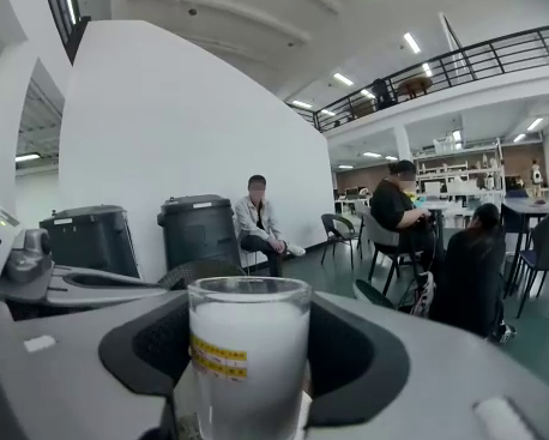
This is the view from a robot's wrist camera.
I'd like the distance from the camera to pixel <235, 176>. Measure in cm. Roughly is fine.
About 196 cm.
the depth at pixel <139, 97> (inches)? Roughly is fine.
About 50 in.
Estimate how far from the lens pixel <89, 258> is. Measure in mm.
About 721 mm.
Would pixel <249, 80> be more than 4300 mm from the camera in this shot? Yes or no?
No.
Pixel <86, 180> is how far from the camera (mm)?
About 1070 mm.
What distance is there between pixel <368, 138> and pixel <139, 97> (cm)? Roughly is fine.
About 498 cm.
